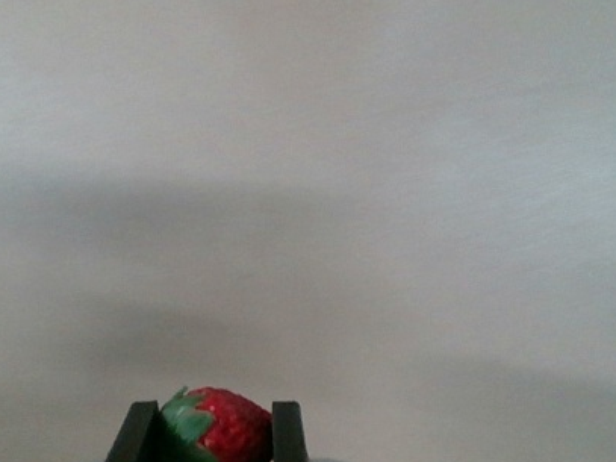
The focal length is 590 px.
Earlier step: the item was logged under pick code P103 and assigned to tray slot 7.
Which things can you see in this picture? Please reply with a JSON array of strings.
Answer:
["strawberry", "gripper fingers", "pale plain surface"]
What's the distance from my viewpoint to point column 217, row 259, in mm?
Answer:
Around 291 millimetres
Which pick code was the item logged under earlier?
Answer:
P103
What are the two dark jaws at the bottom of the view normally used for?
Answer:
Gripping and holding objects
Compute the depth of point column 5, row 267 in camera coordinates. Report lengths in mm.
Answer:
Around 300 millimetres
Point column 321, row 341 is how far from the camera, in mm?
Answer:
Around 290 millimetres
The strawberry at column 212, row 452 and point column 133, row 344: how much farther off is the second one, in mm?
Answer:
Around 157 millimetres
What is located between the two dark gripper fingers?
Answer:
A red strawberry with a green leafy cap is between the two gripper fingers.
